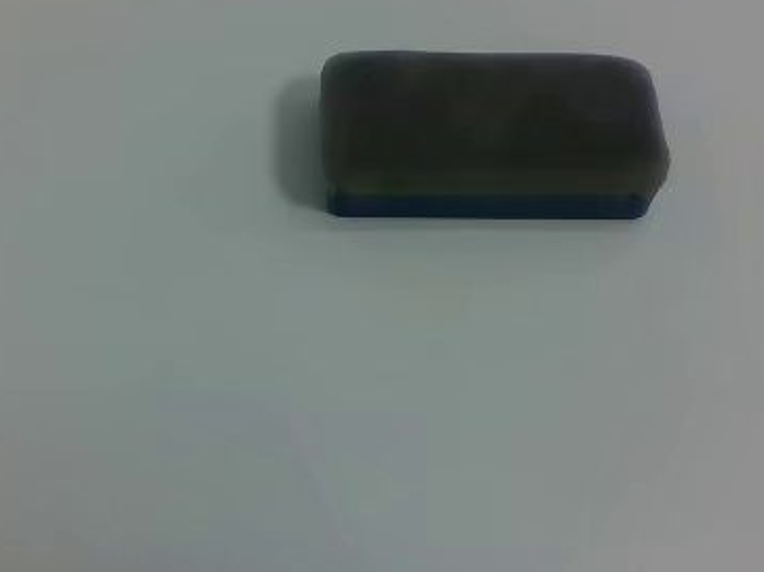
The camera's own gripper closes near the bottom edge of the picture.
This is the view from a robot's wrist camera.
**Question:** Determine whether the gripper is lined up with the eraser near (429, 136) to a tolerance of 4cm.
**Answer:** no

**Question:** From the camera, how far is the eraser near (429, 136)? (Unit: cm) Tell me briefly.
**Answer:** Approximately 41.5cm.

